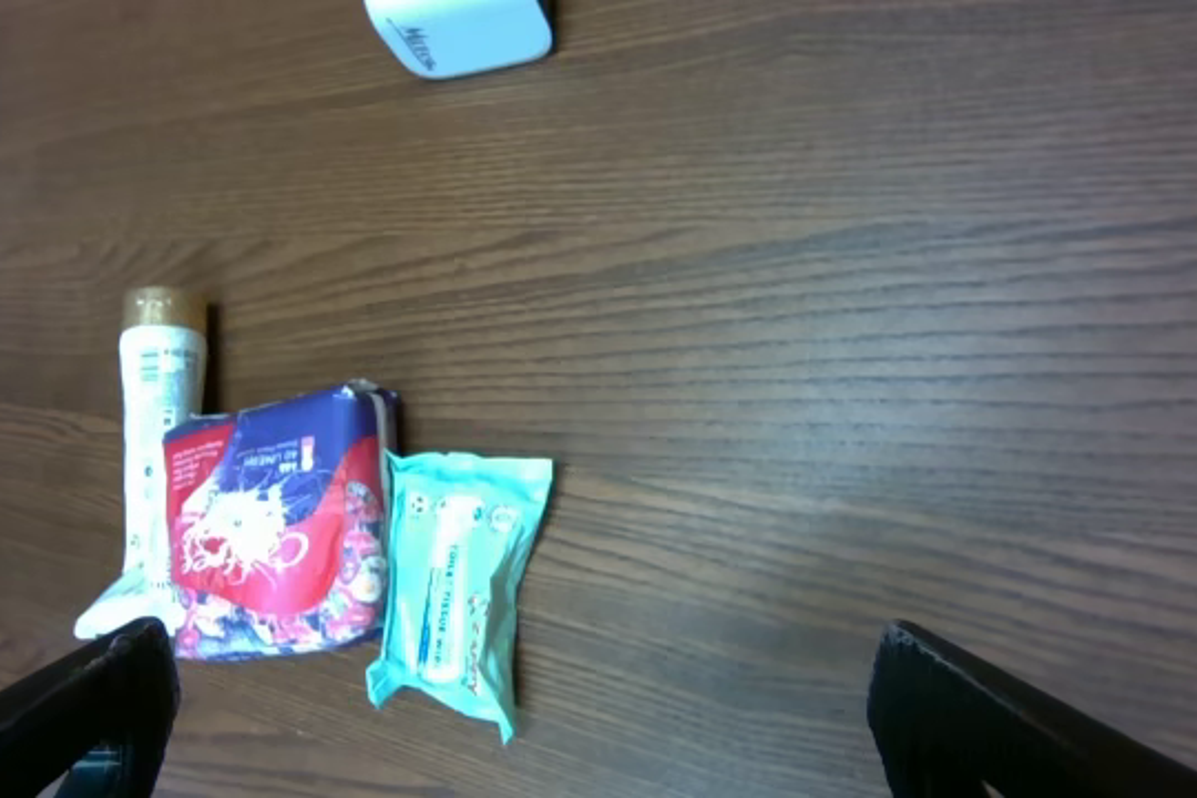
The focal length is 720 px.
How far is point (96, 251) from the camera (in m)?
0.517
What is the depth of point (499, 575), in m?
0.335
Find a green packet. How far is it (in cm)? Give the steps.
Location: (468, 499)
Edges: (445, 704), (471, 455)
Apparent span = sqrt((471 - 445)^2 + (704 - 455)^2) = 250 px
True span ≈ 11.8 cm
Depth = focal length * true span / apparent span = 720 * 11.8 / 250 = 34.0 cm
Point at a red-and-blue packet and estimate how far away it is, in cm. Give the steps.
Location: (275, 466)
Edges: (279, 404), (287, 652)
Apparent span = sqrt((287 - 279)^2 + (652 - 404)^2) = 248 px
True span ≈ 11.9 cm
Depth = focal length * true span / apparent span = 720 * 11.9 / 248 = 34.5 cm
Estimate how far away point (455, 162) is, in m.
0.399
